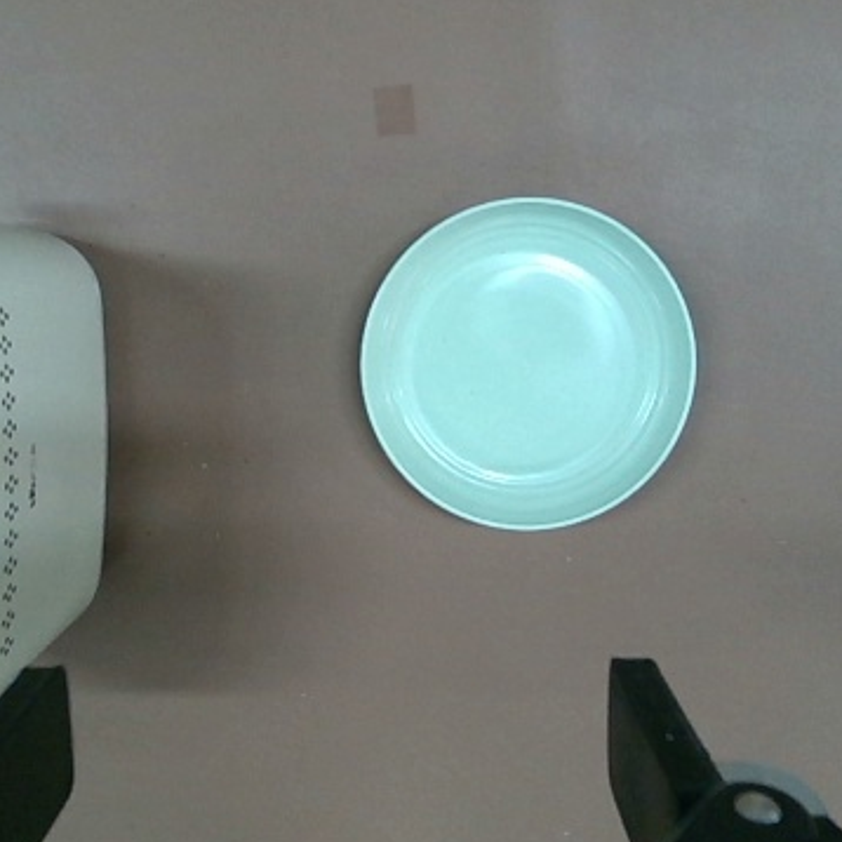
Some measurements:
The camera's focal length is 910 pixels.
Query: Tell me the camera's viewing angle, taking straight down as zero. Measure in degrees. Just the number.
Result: 9
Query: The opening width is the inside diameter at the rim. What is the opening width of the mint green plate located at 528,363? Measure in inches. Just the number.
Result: 7
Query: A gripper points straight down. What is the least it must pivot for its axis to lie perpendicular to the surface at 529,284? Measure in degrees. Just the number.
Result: 5
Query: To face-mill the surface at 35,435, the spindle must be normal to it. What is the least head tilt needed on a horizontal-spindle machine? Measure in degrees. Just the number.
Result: 0
